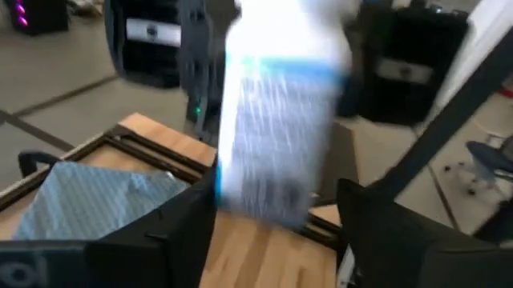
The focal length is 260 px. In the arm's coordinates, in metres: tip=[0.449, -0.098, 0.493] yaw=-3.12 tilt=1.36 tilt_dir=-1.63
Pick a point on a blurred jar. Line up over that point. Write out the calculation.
Blurred jar: at (276, 136)
Going straight down, the gripper lands: below the image
Gap right in the image ≈ -0.014 m
Gap up in the image ≈ -0.008 m (as if seen from straight overhead; perspective puts the point's pixel above the landing spot)
Image right, in the arm's axes = (cos(yaw), sin(yaw)) = (cos(-3.12), sin(-3.12)) = (-1.000, -0.022)
Image up, in the arm's axes = (-sin(yaw), cos(yaw)) = (0.022, -1.000)
Move = gap right × image right + gap up × image up = -0.014 × (-1.000, -0.022) + (-0.008) × (0.022, -1.000) = (0.014, 0.008) m
Goal = tip + move = (0.449, -0.098) + (0.014, 0.008) = (0.463, -0.090) m
Length of the move = √(0.014² + 0.008²) = 0.016 m
Lined up to begin with (within 0.02 m)? 0.016 < 0.02, so yes
